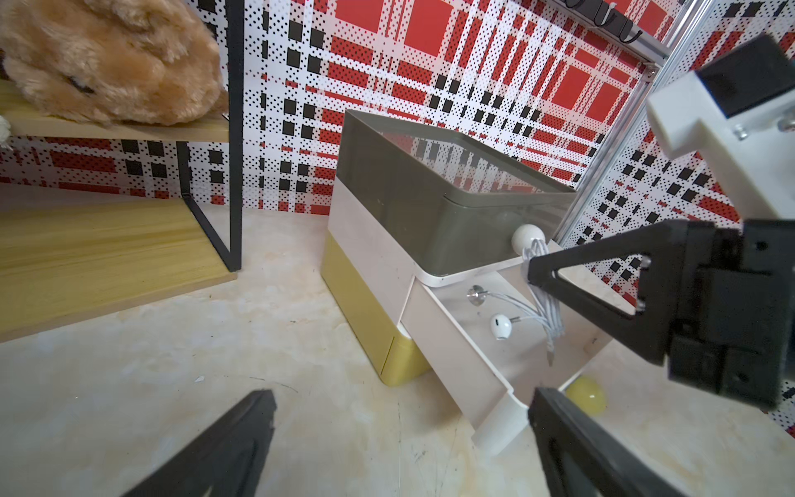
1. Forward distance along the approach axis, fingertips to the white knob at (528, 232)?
167 mm
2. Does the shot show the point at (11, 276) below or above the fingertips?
Above
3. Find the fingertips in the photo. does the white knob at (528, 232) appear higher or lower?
Higher
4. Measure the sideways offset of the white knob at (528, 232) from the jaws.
Right 114 mm
